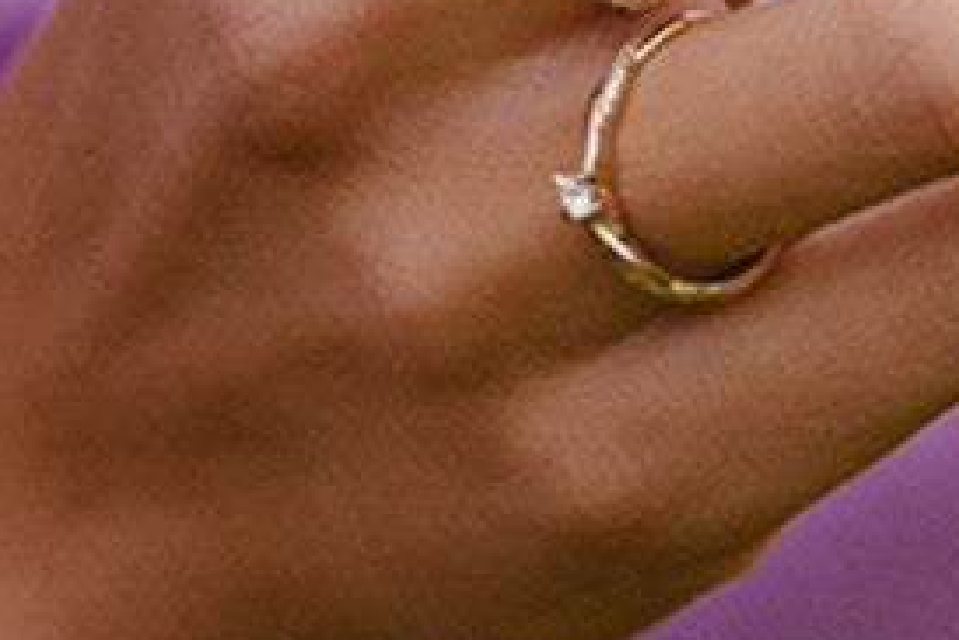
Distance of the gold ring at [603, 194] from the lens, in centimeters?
41.9 centimeters
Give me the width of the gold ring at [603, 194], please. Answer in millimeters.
18 millimeters
